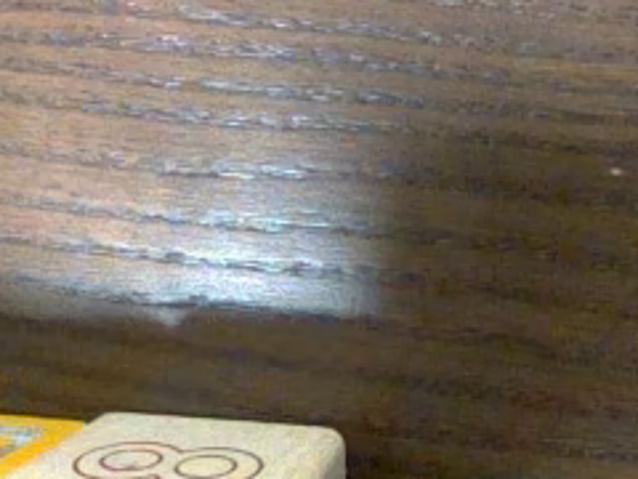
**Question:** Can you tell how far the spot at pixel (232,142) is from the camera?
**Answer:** 0.097 metres

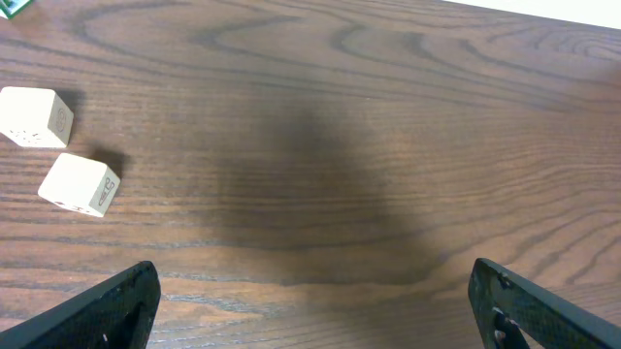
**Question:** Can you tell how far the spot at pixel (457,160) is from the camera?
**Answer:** 0.316 metres

